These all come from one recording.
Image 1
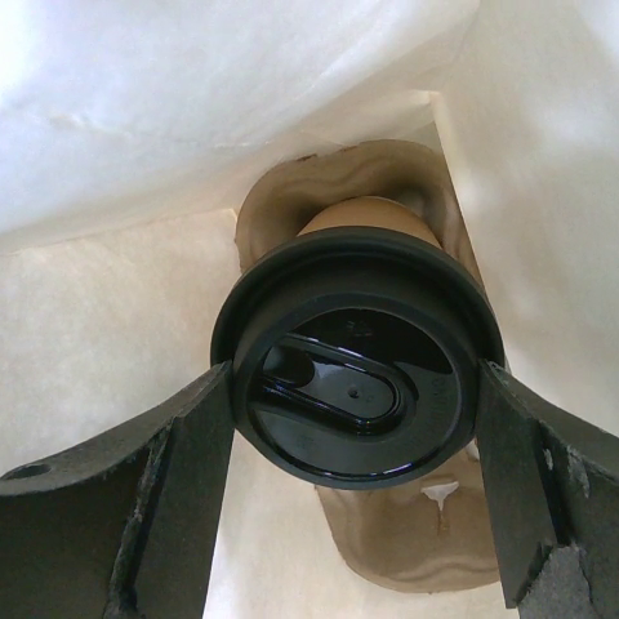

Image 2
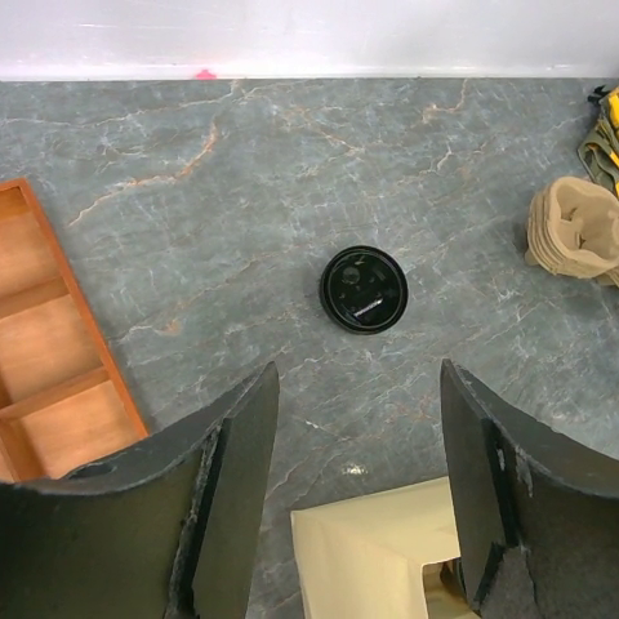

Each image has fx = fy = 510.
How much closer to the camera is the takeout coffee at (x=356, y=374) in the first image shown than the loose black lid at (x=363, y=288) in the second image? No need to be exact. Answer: 37 cm
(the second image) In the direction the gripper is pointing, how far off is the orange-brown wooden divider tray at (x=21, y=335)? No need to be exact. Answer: 17 cm
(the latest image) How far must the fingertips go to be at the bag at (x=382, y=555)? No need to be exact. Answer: 14 cm
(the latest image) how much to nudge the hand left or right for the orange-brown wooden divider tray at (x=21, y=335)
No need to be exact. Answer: 28 cm to the left
